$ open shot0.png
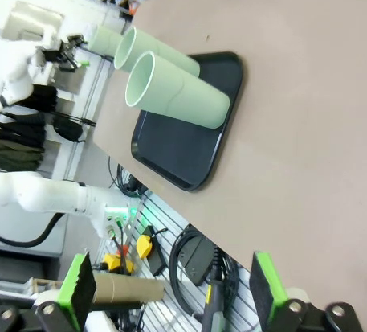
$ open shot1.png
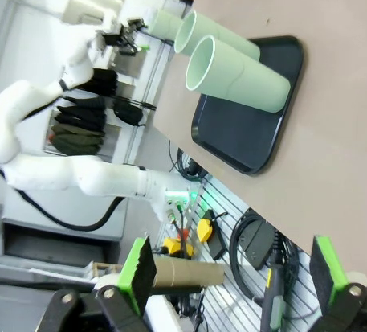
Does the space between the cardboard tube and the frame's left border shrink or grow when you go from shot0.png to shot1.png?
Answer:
Grow
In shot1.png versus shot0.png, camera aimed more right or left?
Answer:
Left
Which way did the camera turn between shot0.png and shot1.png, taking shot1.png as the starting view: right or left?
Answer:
Right
